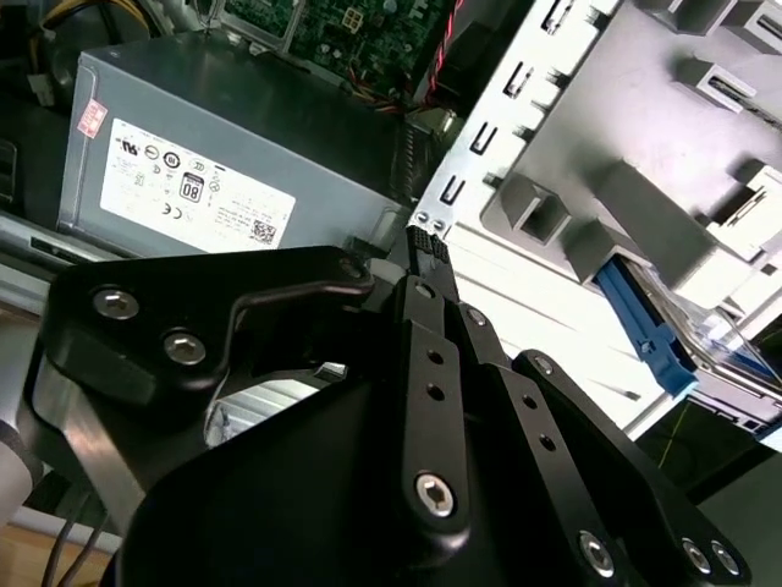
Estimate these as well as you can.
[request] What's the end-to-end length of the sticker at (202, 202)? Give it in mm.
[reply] About 78 mm
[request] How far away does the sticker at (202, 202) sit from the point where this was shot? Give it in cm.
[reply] About 20.7 cm
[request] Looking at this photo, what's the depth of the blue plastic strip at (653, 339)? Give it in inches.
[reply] About 10.7 in
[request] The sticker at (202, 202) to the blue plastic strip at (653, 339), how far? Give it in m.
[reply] About 0.247 m
